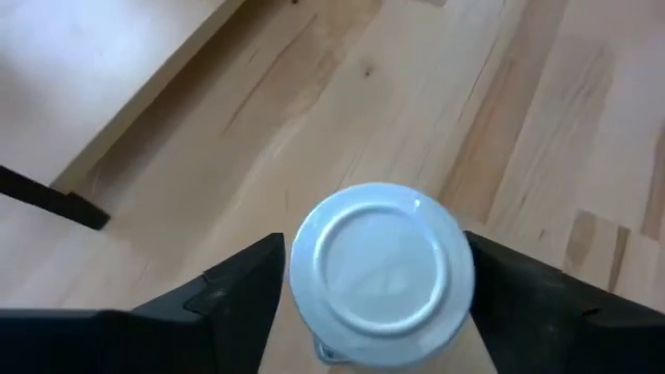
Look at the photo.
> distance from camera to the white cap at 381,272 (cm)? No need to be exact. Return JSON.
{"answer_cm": 8}
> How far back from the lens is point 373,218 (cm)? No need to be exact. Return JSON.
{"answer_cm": 9}
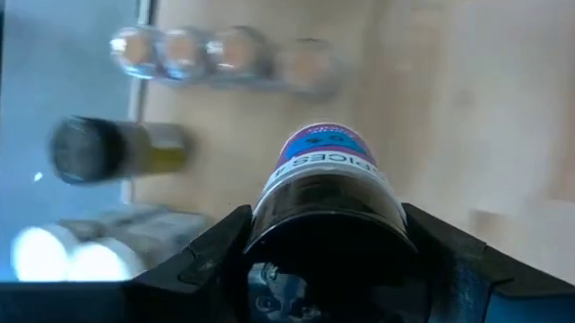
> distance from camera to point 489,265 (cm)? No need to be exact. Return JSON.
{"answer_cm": 6}
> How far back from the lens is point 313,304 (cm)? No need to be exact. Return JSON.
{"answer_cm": 7}
